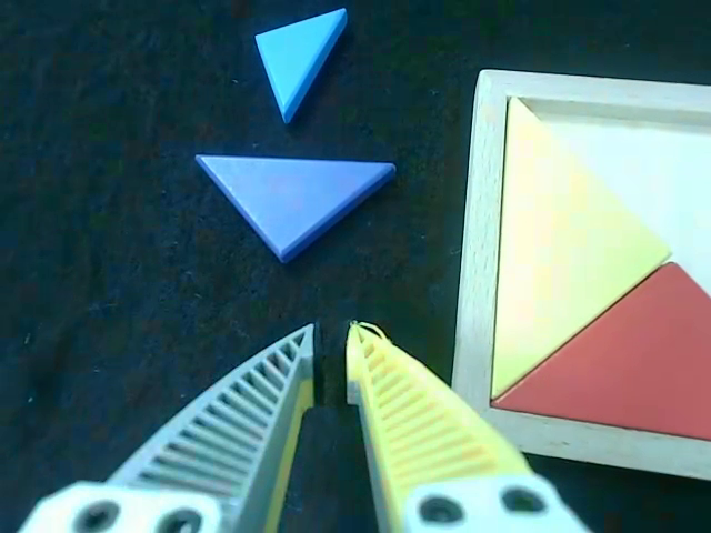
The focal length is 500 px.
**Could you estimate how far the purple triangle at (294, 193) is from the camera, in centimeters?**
Approx. 15.8 centimeters

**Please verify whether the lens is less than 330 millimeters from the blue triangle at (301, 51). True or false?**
True

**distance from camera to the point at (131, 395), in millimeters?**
Approx. 153 millimeters

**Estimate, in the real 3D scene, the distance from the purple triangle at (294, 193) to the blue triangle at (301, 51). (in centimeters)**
Approx. 5.4 centimeters

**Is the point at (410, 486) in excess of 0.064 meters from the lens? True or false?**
True

